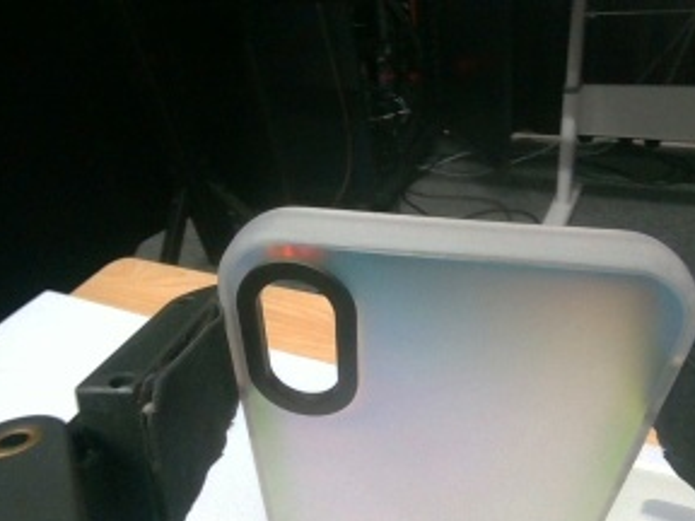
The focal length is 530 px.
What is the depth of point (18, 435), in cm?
6.3
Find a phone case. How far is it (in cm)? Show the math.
Pixel: (442, 469)
Endpoints: (242, 393), (667, 393)
Size in the image = 667 − 242 = 425 px
True size ≈ 6.7 cm
Depth = focal length × true size / size in the image = 530 × 6.7 / 425 = 8.4 cm
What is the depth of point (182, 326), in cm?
8.0
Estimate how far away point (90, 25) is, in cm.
118.8
